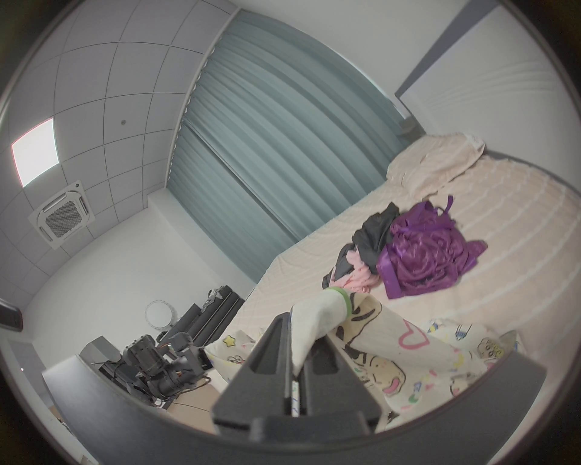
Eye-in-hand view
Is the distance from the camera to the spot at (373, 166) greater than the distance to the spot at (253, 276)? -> Nope
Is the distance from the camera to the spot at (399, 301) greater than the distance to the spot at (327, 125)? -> Nope
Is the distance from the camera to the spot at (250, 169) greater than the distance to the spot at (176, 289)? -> Nope
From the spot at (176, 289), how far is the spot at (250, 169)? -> 2.46 meters
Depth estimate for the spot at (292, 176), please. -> 1.65 meters
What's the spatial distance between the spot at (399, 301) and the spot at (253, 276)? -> 2.90 meters
